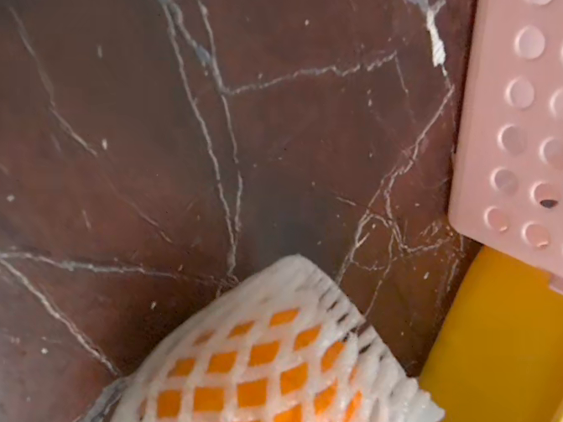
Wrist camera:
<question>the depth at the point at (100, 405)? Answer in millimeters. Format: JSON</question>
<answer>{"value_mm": 146}</answer>
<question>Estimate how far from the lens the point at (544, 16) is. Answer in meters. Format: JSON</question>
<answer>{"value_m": 0.193}</answer>
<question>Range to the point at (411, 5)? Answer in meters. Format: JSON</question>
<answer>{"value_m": 0.189}</answer>
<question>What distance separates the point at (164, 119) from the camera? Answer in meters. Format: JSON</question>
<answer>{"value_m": 0.135}</answer>
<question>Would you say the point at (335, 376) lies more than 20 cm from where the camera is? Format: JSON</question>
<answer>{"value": false}</answer>
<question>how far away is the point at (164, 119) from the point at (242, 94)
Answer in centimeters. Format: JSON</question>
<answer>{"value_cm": 2.4}</answer>
